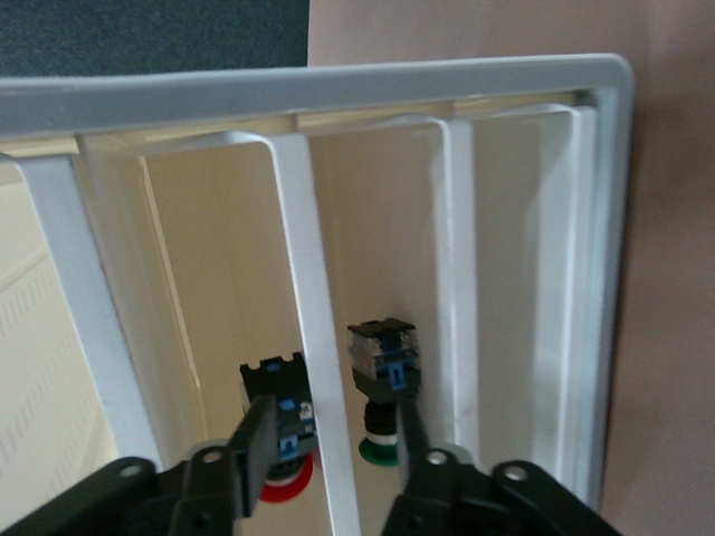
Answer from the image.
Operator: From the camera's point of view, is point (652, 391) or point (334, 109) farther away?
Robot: Point (652, 391) is the more distant one.
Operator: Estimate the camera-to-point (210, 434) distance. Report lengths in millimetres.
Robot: Depth: 365 millimeters.
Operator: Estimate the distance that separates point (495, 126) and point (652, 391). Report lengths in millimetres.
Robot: About 152 millimeters apart.
